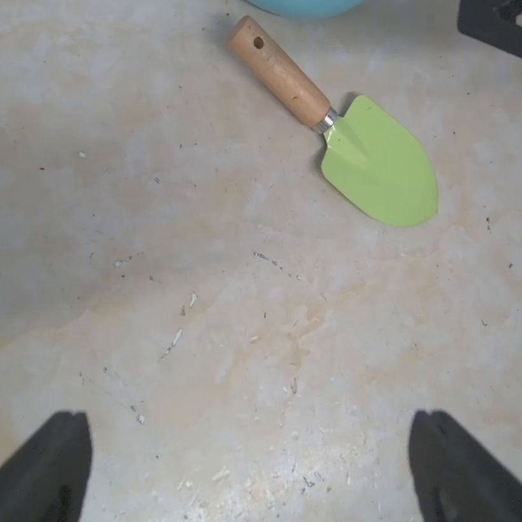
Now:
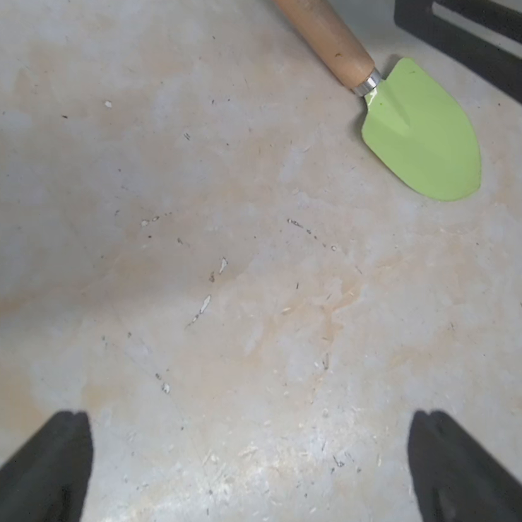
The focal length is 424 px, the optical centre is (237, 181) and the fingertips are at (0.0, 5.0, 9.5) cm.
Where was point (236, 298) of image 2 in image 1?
[206, 329]
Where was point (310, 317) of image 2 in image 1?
[278, 344]
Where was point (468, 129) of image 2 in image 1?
[424, 157]
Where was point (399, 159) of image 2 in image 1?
[358, 190]
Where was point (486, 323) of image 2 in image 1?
[449, 341]
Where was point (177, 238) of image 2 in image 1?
[148, 276]
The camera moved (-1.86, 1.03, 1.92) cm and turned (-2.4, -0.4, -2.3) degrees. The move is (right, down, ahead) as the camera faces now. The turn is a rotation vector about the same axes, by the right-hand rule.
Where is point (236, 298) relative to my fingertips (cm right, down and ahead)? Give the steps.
In image 1: (206, 329)
Lens distortion: small
Corrected for the turn = (206, 329) rotated by (2.4, 0.4, 2.3) degrees = (204, 308)
Disparity in x = 204 − 236 = -32 px
Pixels from centre = 204 − 237 = -33 px
Depth = (focal length × move right − pixels from centre × move ahead) / disparity = (424 × (-1.86) − (-33) × 1.92) / (-32) = (-788.64 − (-63.36)) / (-32) = -725.28 / (-32) = 22.7 cm
Right of the camera ≈ -0.1 cm
Down from the camera ≈ 5.8 cm
From the fingertips = (right, down, depth) − fingertips = (-0.1, 5.8, 22.7) − (0.0, 5.0, 9.5) = (-0.1, 0.8, 13.2) cm
Would closing now pinch that exact spot? no
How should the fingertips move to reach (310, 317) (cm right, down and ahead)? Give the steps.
In image 1: (278, 344)
Lens distortion: small
Corrected for the turn = (278, 344) rotated by (2.4, 0.4, 2.3) degrees = (274, 326)
Disparity in x = 274 − 310 = -36 px
Pixels from centre = 274 − 237 = 37 px
Depth = (focal length × move right − pixels from centre × move ahead) / disparity = (424 × (-1.86) − 37 × 1.92) / (-36) = (-788.64 − 71.04) / (-36) = -859.68 / (-36) = 23.9 cm
Right of the camera ≈ 4.1 cm
Down from the camera ≈ 7.1 cm
From the fingertips = (right, down, depth) − fingertips = (4.1, 7.1, 23.9) − (0.0, 5.0, 9.5) = (4.1, 2.1, 14.4) cm
Would closing now pinch that exact spot? no
